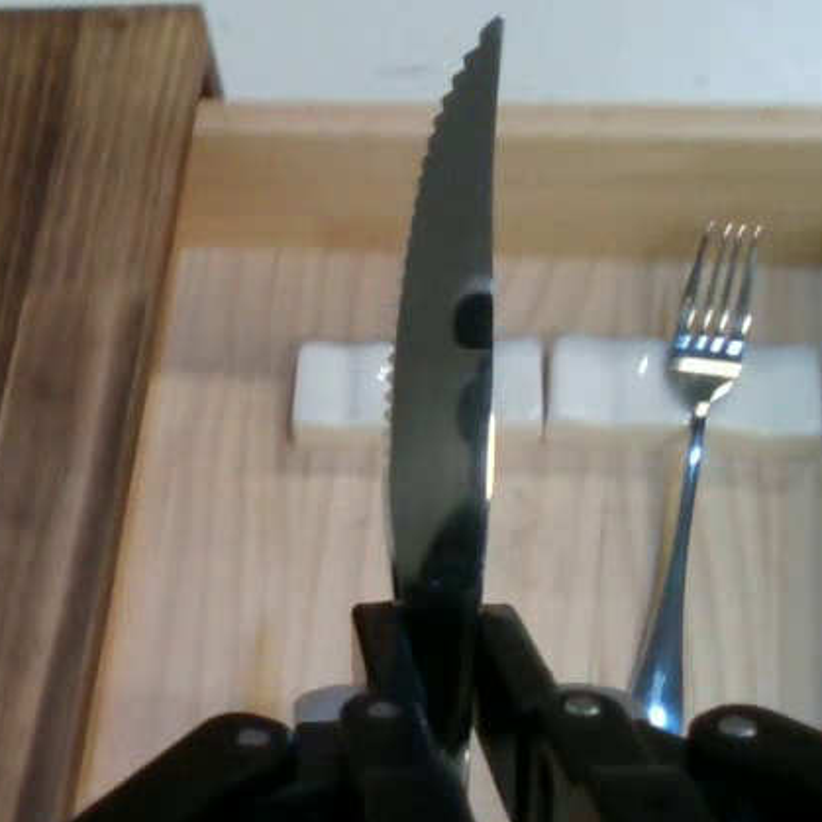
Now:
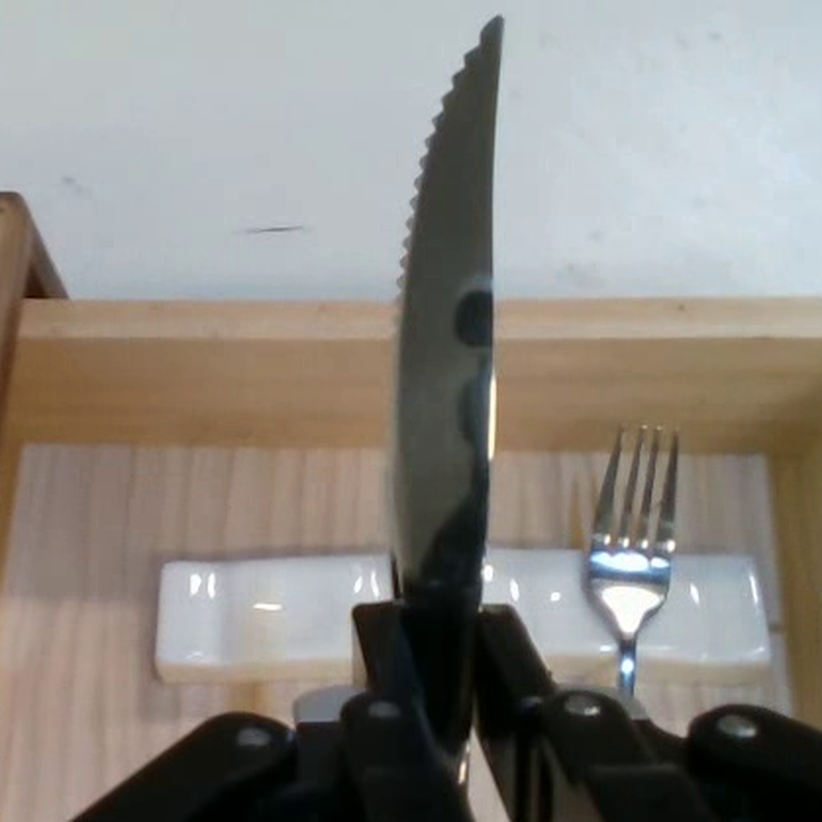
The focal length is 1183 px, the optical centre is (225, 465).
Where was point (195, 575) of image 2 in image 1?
[327, 355]
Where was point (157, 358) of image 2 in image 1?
[310, 156]
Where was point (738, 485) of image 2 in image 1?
[811, 296]
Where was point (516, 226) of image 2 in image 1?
[630, 72]
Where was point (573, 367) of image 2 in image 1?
[672, 173]
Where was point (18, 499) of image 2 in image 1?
[176, 290]
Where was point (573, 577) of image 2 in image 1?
[657, 363]
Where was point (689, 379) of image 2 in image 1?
[773, 188]
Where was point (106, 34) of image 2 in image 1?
out of view
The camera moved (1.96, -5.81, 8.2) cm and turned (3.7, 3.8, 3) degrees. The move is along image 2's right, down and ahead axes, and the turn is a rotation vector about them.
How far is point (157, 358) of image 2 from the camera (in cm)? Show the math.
In image 1: (310, 156)
Lens distortion: small
With the camera's turn undone = (310, 156) rotated by (-3.7, -3.8, -3) degrees = (217, 235)
Parallax in y = 235 - 358 = -123 px
Pixels from centre = 235 - 465 = -230 px
Depth = (focal length · move down - pixels from centre · move ahead) / parallax = (1183 · (-5.81) - (-230) · 8.2) / (-123) = (-6873.23 - (-1886)) / (-123) = -4987.23 / (-123) = 40.5 cm
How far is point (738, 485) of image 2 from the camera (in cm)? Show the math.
In image 1: (811, 296)
Lens distortion: small
With the camera's turn undone = (811, 296) rotated by (-3.7, -3.8, -3) degrees = (705, 350)
Parallax in y = 350 - 485 = -135 px
Pixels from centre = 350 - 465 = -115 px
Depth = (focal length · move down - pixels from centre · move ahead) / parallax = (1183 · (-5.81) - (-115) · 8.2) / (-135) = (-6873.23 - (-943)) / (-135) = -5930.23 / (-135) = 43.9 cm
